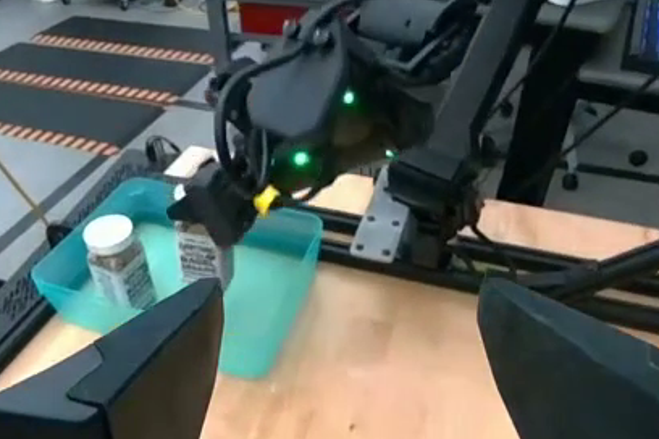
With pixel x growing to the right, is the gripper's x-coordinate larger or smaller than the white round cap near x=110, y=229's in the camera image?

larger

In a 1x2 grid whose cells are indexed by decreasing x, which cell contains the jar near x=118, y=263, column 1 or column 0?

column 1

